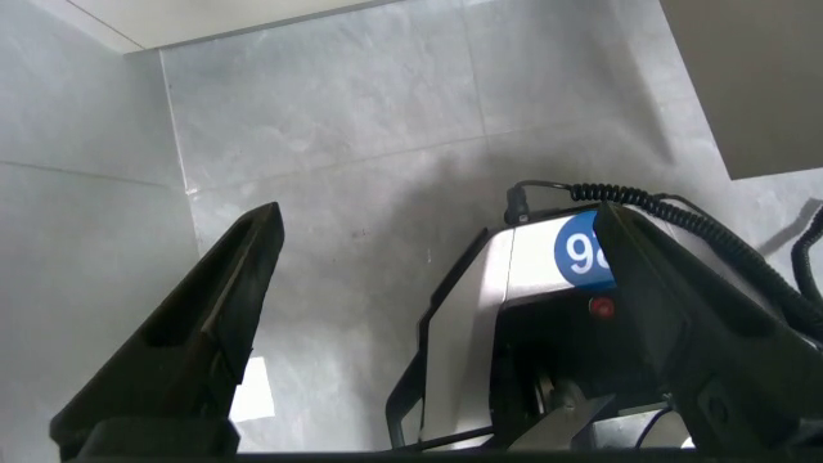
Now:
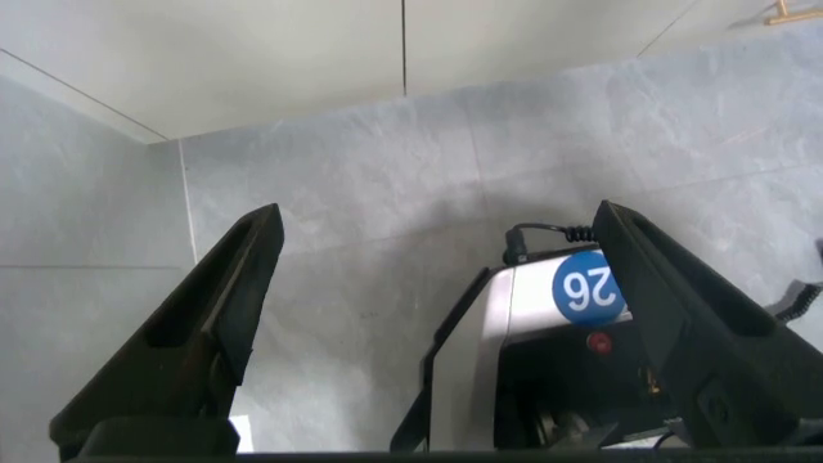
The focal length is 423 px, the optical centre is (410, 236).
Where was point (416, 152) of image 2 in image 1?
[408, 64]
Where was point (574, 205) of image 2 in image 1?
[576, 119]
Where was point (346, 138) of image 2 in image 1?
[335, 50]
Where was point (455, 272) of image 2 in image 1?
[450, 190]
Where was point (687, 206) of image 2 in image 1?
[699, 119]
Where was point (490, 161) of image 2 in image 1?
[488, 72]
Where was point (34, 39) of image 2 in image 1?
out of view
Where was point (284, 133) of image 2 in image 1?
[270, 45]
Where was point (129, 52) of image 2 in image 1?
out of view
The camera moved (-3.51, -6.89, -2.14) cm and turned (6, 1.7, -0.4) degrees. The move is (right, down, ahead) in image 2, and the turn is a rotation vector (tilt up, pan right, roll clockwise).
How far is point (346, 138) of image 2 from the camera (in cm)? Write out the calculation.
Match in image 1: (335, 50)
Lens distortion: small
With the camera's turn undone = (335, 50) rotated by (-6, -1.7, 0.4) degrees = (326, 99)
Shift in y = 99 − 138 = -39 px
Pixels from centre = 99 − 236 = -137 px
Depth = (focal length × move down − pixels from centre × move ahead) ÷ shift = (423 × (-6.89) − (-137) × (-2.14)) ÷ (-39) = (-2914.47 − 293.18) ÷ (-39) = -3207.65 ÷ (-39) = 82.2 cm
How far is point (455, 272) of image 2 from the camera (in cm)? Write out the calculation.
Match in image 1: (450, 190)
Lens distortion: small
With the camera's turn undone = (450, 190) rotated by (-6, -1.7, 0.4) degrees = (437, 235)
Shift in y = 235 − 272 = -37 px
Pixels from centre = 235 − 236 = -1 px
Depth = (focal length × move down − pixels from centre × move ahead) ÷ shift = (423 × (-6.89) − (-1) × (-2.14)) ÷ (-37) = (-2914.47 − 2.14) ÷ (-37) = -2916.61 ÷ (-37) = 78.8 cm
